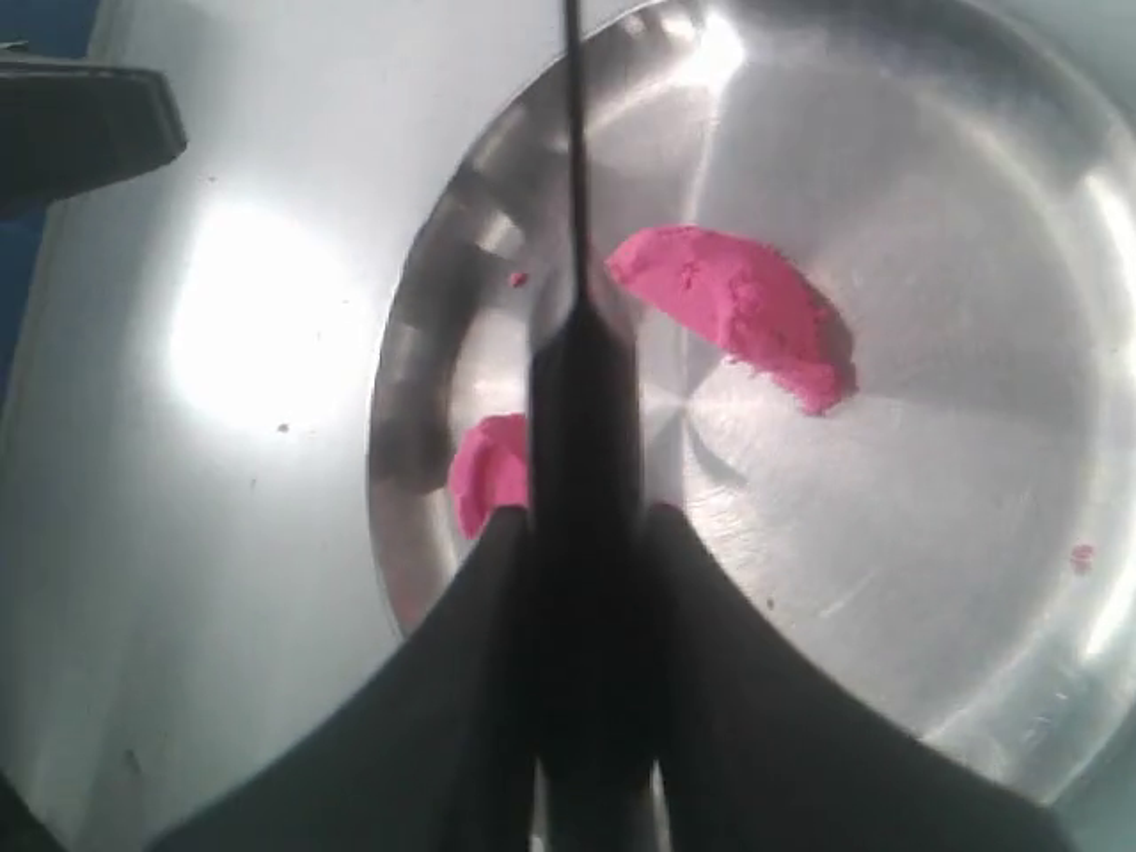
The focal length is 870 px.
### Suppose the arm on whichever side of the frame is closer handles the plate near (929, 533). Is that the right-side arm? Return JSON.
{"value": "yes"}

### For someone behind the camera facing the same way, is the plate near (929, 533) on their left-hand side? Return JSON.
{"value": "no"}

